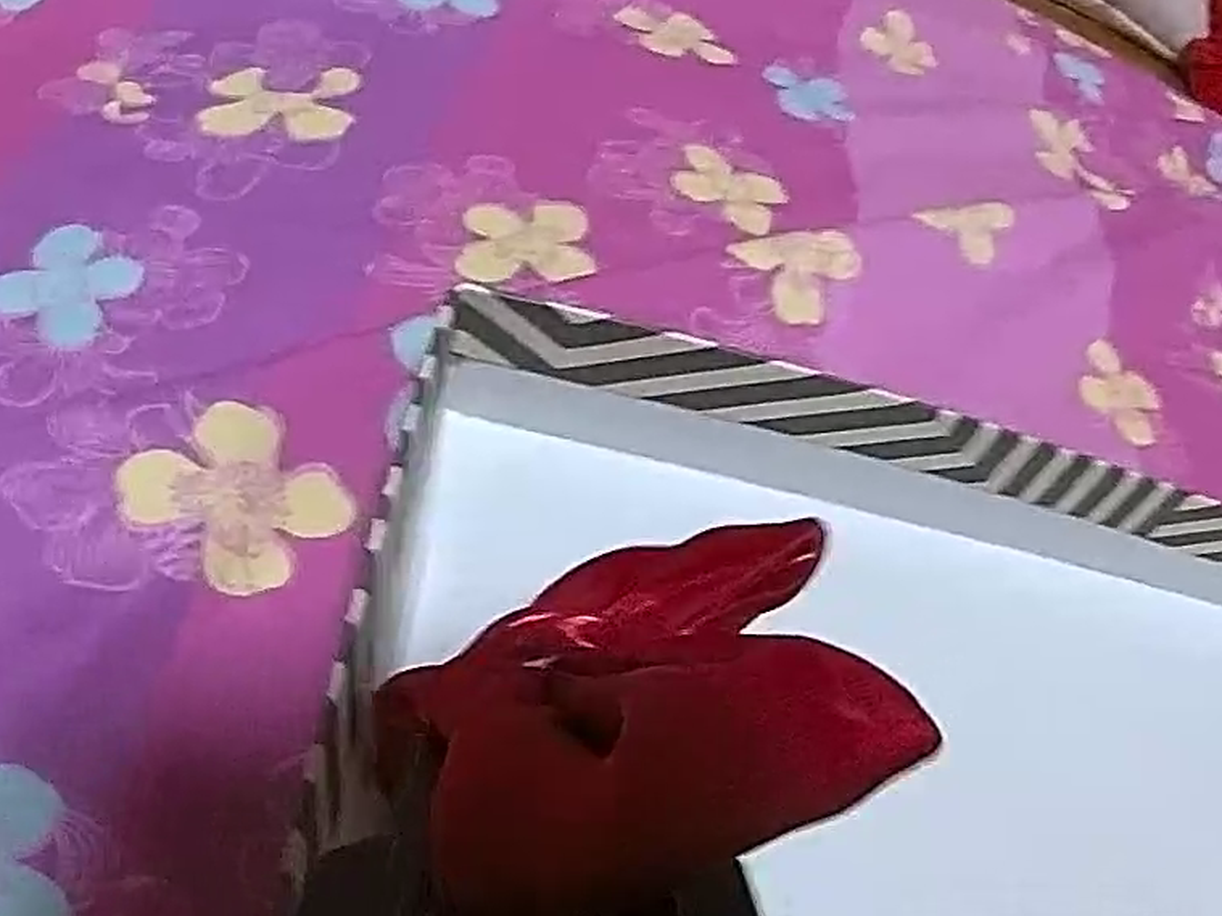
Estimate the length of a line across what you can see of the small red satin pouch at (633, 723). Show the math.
Real size ≈ 4.1 cm
Edge pixels: (421, 820), (819, 639)
Size in the image = √((819 − 421)² + (820 − 639)²) = 437 px
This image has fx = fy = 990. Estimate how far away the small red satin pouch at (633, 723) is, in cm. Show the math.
Distance = focal length × real size / size in the image = 990 × 4.1 / 437 = 9.3 cm
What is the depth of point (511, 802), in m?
0.087
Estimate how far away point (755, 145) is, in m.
0.306
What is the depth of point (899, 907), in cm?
17.2
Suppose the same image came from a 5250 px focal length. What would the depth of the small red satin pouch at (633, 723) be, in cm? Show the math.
Distance = focal length × real size / size in the image = 5250 × 4.1 / 437 = 49.3 cm
